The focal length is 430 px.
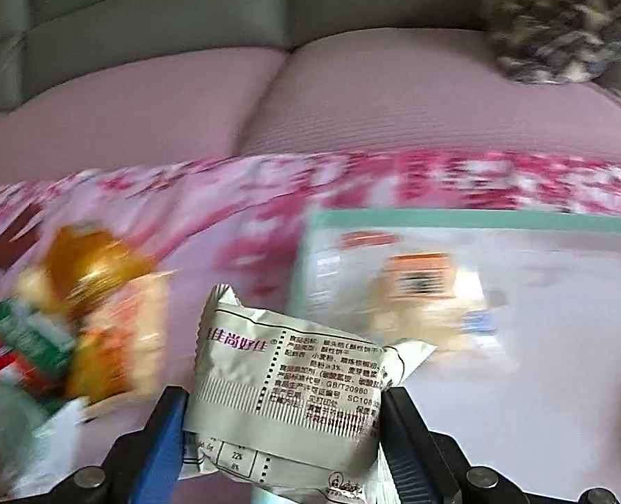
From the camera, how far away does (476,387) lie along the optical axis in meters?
0.20

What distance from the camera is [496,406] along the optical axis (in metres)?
0.19

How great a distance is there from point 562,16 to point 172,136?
552 mm

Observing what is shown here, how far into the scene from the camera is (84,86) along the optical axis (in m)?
0.80

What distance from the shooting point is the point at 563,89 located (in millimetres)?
464

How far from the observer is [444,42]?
0.65 meters

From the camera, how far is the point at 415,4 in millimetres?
785

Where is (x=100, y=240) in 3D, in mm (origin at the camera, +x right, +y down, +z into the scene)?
(-140, -9, 261)

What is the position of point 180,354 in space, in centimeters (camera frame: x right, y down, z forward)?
(-7.7, 6.1, 23.9)

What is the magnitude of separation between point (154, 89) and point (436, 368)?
2.194ft

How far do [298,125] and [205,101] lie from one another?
0.21 metres

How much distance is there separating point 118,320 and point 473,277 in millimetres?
193

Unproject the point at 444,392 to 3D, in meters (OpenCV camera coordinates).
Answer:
(0.069, 0.070, 0.200)

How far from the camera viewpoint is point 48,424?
0.17 m

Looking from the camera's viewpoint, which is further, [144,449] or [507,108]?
[507,108]

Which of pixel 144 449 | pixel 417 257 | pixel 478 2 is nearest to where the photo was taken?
pixel 144 449

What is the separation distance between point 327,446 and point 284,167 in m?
0.32

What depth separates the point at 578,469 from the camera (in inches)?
6.12

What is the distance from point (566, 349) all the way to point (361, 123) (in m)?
0.33

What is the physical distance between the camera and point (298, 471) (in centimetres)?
10.0

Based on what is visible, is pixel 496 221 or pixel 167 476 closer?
pixel 167 476

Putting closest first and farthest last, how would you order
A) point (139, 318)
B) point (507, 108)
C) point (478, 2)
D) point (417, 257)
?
point (417, 257) < point (139, 318) < point (507, 108) < point (478, 2)
